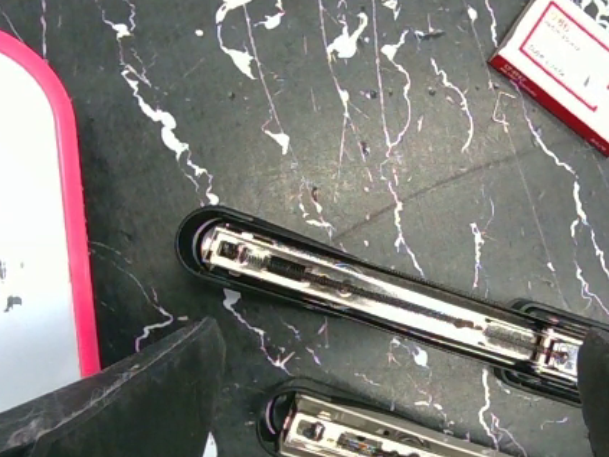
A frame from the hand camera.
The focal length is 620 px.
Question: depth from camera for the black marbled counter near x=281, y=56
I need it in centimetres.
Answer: ~25.5 centimetres

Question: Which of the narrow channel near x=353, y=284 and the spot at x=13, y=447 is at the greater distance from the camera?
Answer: The narrow channel near x=353, y=284

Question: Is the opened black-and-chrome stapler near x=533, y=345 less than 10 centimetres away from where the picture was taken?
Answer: Nope

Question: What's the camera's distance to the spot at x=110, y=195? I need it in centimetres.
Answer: ~25.1 centimetres

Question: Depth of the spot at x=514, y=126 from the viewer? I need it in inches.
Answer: ~10.2 inches

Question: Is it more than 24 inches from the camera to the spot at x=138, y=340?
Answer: Nope

